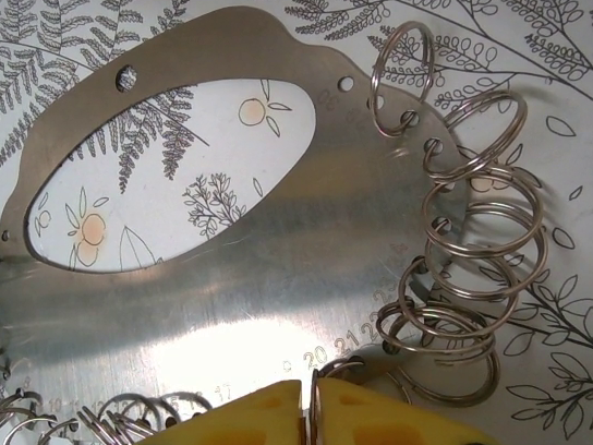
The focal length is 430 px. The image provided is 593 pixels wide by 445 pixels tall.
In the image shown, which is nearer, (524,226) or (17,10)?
(524,226)

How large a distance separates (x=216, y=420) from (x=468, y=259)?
0.202 feet

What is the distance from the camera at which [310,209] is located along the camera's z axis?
0.11 m

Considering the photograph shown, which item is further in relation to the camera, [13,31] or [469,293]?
[13,31]

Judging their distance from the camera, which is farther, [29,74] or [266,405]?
[29,74]

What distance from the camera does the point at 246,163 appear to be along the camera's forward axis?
4.71 inches

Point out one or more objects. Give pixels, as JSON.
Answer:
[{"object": "band", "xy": [313, 422]}]

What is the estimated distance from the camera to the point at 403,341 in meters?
0.10

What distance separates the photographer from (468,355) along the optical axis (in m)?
0.09

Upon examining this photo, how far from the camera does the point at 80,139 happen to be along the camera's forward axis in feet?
0.48

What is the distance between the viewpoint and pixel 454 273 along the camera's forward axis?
9.5 cm

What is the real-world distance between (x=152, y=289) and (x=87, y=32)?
0.310 feet

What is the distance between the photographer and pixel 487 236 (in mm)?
93

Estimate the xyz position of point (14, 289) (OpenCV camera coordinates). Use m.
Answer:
(-0.101, 0.024, 0.153)

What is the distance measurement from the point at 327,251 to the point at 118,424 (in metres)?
0.09

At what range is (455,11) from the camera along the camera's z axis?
101mm

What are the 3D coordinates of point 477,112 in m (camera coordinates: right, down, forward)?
(0.041, -0.025, 0.096)
